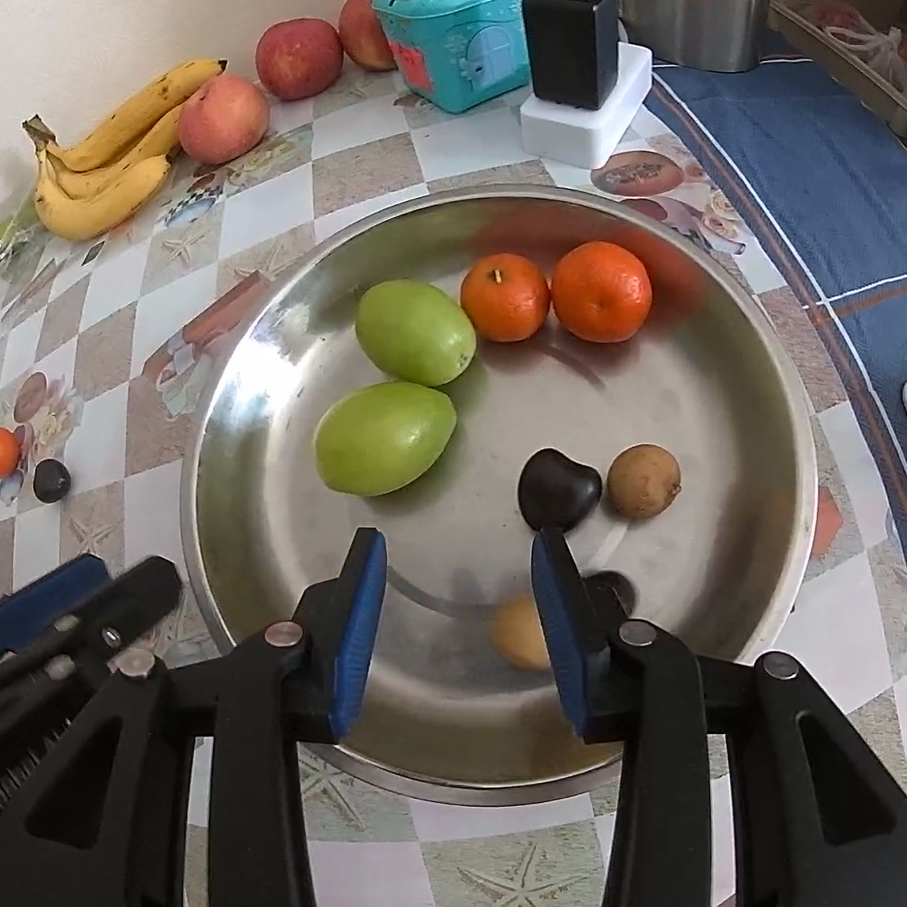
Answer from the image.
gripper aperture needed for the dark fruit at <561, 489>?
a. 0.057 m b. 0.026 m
b.
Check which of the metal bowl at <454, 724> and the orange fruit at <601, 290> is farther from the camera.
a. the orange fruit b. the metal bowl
a.
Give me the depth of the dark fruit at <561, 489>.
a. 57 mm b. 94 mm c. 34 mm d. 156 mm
d.
